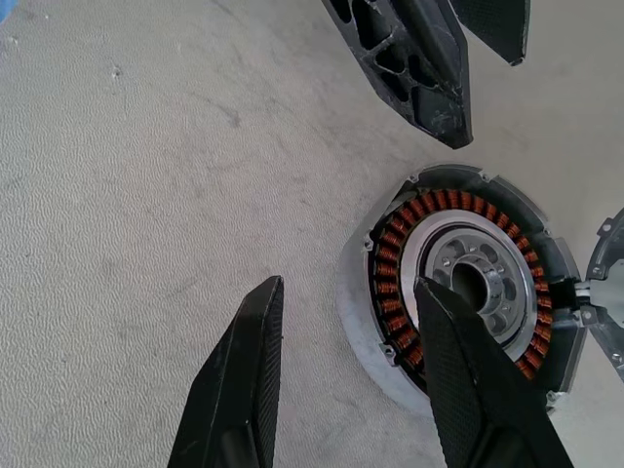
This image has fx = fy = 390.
Q: Are the camera and the surface at (106, 79) separated by more than 2.7in? Answer in JSON.
A: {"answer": true}
Q: What depth would a depth sensor at the camera report for the surface at (468, 182)? [inches] Answer in JSON.
A: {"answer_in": 6.0}
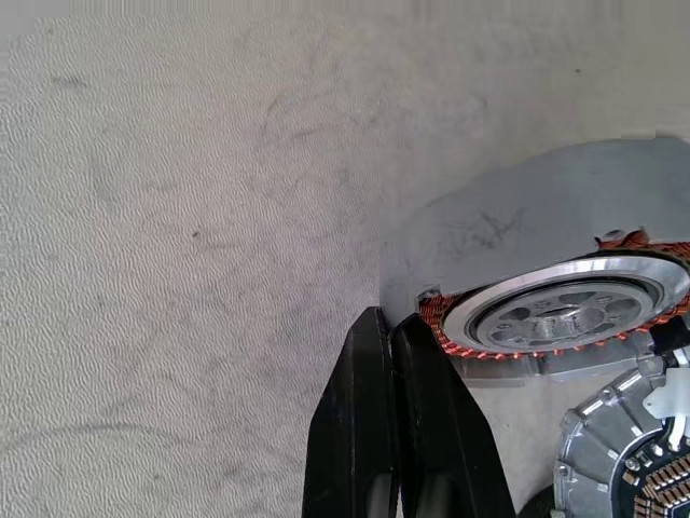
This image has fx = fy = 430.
Q: Are the camera and the surface at (463, 323) separated by more than 5.3in? Answer in JSON.
A: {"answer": false}
Q: What depth would a depth sensor at the camera report for the surface at (218, 235)? [inches] Answer in JSON.
A: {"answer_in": 5.1}
